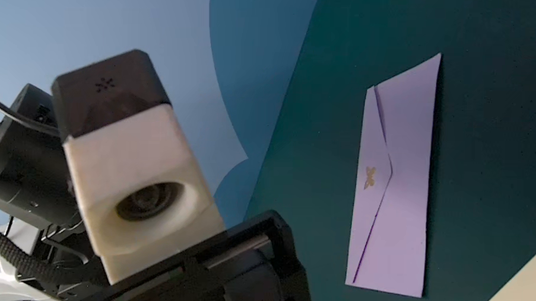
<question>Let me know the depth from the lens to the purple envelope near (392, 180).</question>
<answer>16.0 inches</answer>
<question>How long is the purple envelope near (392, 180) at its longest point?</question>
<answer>8.5 inches</answer>
